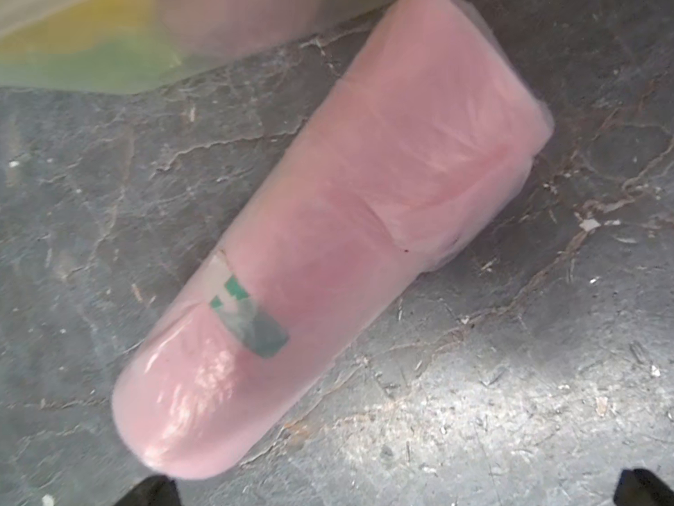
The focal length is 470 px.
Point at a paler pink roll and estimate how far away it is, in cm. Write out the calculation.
Pixel: (405, 162)
Endpoints: (255, 195), (394, 298)
Size in pixels = √((394 - 255)² + (298 - 195)²) = 173 px
Physical size ≈ 4.3 cm
Distance from the camera = focal length · physical size / size in pixels = 470 · 4.3 / 173 = 11.7 cm
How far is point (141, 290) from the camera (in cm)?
17.7
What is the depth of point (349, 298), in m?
0.12
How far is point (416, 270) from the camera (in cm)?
12.1
